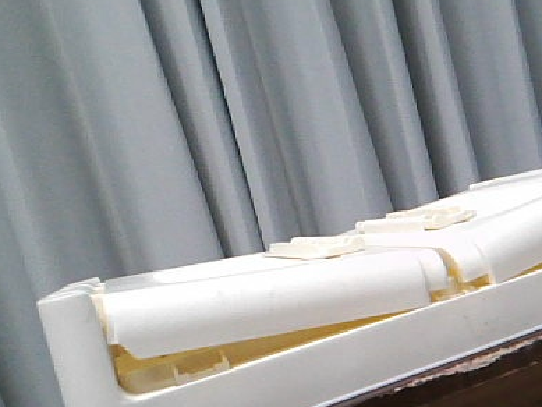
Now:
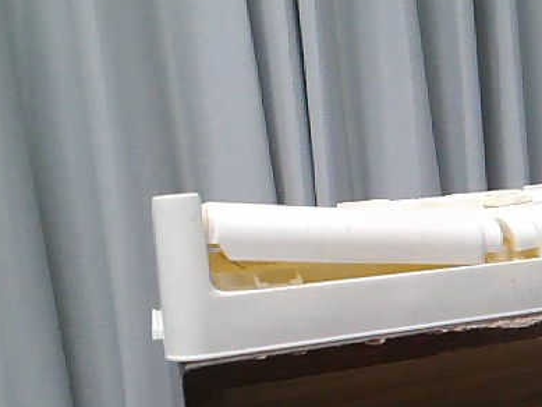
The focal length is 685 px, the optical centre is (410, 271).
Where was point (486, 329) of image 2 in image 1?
[444, 378]
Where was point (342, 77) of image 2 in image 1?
[264, 92]
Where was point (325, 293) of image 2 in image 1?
[256, 374]
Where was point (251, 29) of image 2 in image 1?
[158, 58]
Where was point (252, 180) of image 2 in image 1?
[187, 216]
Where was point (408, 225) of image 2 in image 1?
[339, 277]
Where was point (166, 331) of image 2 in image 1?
out of view
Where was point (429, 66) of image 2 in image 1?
[355, 66]
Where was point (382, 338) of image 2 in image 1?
out of view
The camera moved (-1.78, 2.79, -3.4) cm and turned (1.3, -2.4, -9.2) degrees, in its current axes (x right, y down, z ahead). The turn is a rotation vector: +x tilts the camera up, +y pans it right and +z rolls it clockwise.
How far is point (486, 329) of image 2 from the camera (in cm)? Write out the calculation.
In image 1: (444, 378)
Lens distortion: small
Without the rotation = (444, 378) rotated by (-1.3, 2.4, 9.2) degrees = (454, 401)
Parallax in y = 401 − 329 = 72 px
Pixels from centre = 401 − 271 = 130 px
Depth = (focal length × move down − pixels from centre × move ahead) ÷ parallax = (685 × 2.79 − 130 × (-3.4)) ÷ 72 = (1911.15 − (-442)) ÷ 72 = 2353.15 ÷ 72 = 32.7 cm
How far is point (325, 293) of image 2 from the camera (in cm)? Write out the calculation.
In image 1: (256, 374)
Lens distortion: small
Without the rotation = (256, 374) rotated by (-1.3, 2.4, 9.2) degrees = (270, 365)
Parallax in y = 365 − 293 = 72 px
Pixels from centre = 365 − 271 = 94 px
Depth = (focal length × move down − pixels from centre × move ahead) ÷ parallax = (685 × 2.79 − 94 × (-3.4)) ÷ 72 = (1911.15 − (-319.6)) ÷ 72 = 2230.75 ÷ 72 = 31.0 cm
